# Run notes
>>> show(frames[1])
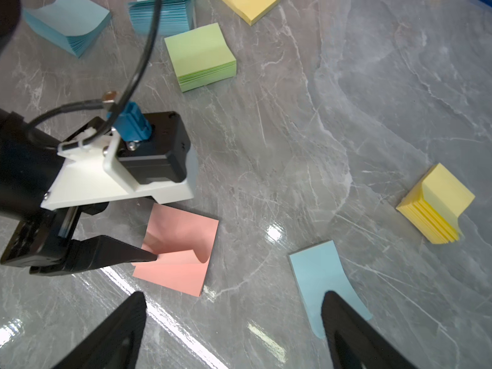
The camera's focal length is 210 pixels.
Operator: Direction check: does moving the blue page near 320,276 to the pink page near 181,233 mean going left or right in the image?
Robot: left
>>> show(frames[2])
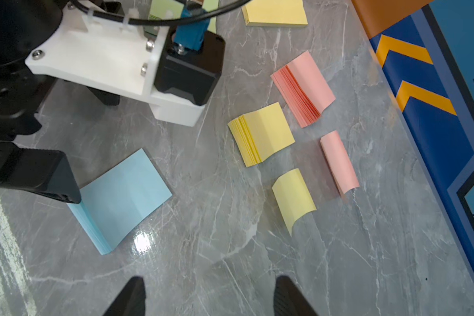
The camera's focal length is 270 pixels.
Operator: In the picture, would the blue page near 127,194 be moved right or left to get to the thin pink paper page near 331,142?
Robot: right
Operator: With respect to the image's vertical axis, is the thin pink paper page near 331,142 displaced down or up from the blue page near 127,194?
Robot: up
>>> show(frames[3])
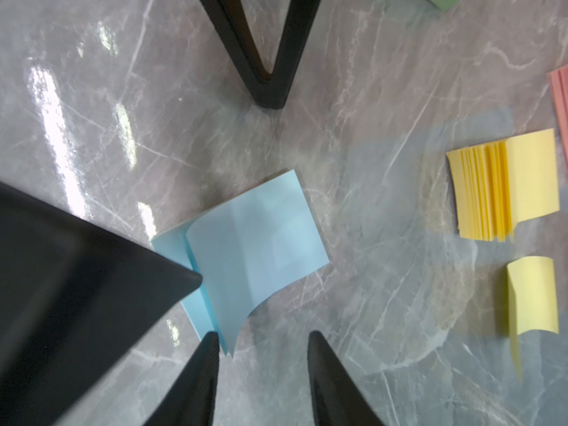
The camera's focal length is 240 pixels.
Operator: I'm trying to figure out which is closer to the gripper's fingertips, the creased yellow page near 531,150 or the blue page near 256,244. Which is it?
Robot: blue page
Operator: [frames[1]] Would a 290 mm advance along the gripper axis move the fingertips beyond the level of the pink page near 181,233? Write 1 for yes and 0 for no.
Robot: 1
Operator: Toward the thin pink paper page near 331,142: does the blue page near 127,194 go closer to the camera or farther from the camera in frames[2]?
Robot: farther
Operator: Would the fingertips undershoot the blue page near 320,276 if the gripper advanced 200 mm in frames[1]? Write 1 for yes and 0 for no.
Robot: 0
